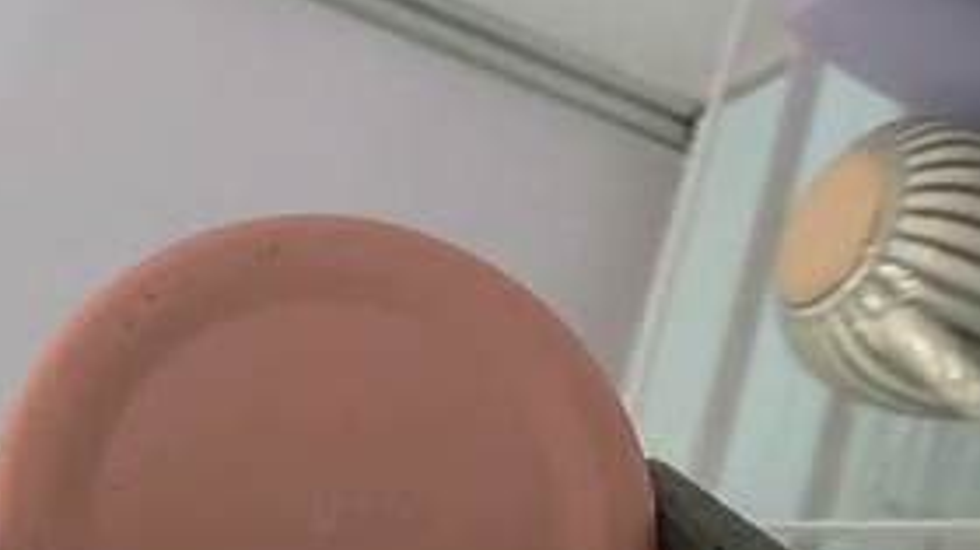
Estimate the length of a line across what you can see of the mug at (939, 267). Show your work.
Physical span ≈ 9.6 cm
Edge pixels: (901, 412), (975, 131)
Span in the image = sqrt((975 - 901)^2 + (412 - 131)^2) = 291 px
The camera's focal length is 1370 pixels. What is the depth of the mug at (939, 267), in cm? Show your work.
Depth = focal length * physical span / span in the image = 1370 * 9.6 / 291 = 45.2 cm
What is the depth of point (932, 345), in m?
0.42
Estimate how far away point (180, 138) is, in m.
0.92
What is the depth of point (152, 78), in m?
0.92
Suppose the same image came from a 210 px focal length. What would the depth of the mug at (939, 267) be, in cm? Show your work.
Depth = focal length * physical span / span in the image = 210 * 9.6 / 291 = 6.9 cm
